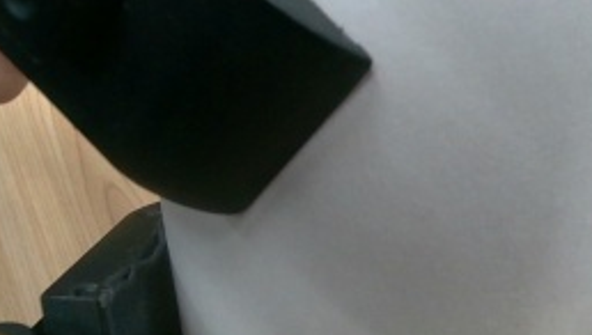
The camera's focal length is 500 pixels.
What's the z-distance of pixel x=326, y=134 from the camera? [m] Somewhere near 0.047 meters.
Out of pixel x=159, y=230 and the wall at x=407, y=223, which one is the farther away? Pixel x=159, y=230 is farther.
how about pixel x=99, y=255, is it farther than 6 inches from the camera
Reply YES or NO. NO.
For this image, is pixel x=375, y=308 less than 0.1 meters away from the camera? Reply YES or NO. YES.
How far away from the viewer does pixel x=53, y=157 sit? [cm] It's roughly 24.9 centimeters from the lens.
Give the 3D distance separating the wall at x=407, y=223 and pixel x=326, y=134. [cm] It comes to 1.2 centimeters.
